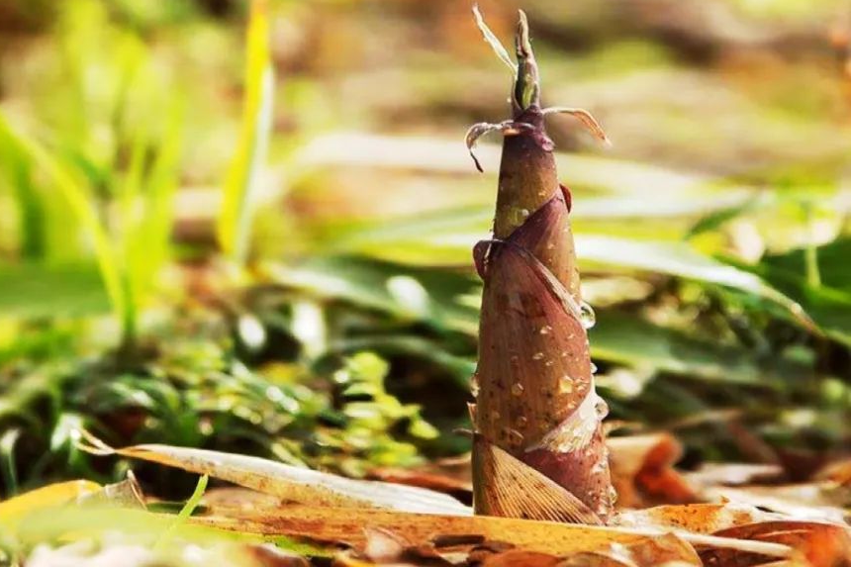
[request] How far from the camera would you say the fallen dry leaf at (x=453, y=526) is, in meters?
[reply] 0.496 m.
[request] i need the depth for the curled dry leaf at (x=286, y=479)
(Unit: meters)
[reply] 0.528 m.
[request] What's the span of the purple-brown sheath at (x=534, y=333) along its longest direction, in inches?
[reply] 5.7 in.
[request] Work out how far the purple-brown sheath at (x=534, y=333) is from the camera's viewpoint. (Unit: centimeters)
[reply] 48.9 cm.
